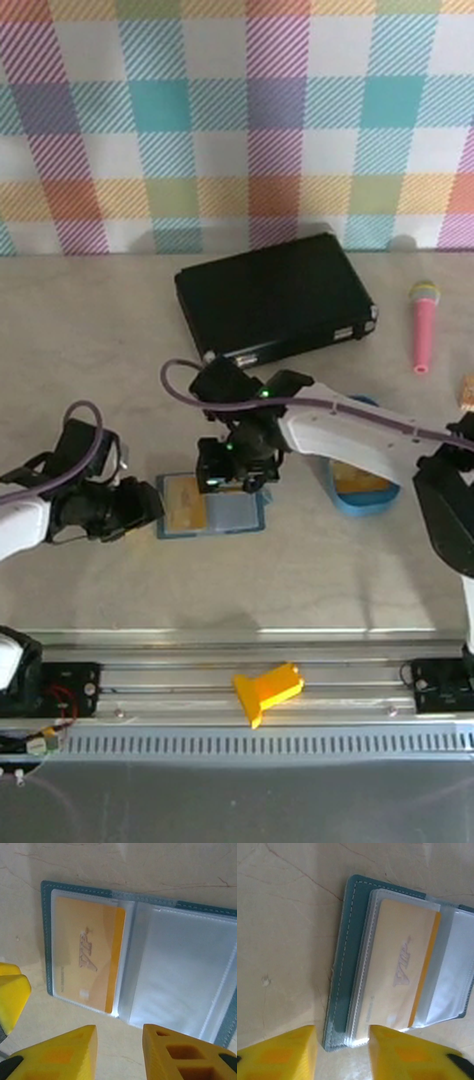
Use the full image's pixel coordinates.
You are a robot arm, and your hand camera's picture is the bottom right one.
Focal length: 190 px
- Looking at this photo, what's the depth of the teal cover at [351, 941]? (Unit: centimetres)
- Somewhere near 10cm.
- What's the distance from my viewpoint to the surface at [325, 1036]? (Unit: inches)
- That's 5in.
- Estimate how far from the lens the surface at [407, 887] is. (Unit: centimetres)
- Looks like 12cm.
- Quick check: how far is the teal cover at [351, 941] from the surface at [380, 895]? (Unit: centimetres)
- Looks like 3cm.
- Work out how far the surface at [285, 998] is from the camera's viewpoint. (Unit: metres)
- Estimated at 0.10m.
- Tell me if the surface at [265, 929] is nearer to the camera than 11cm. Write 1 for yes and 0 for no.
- 1
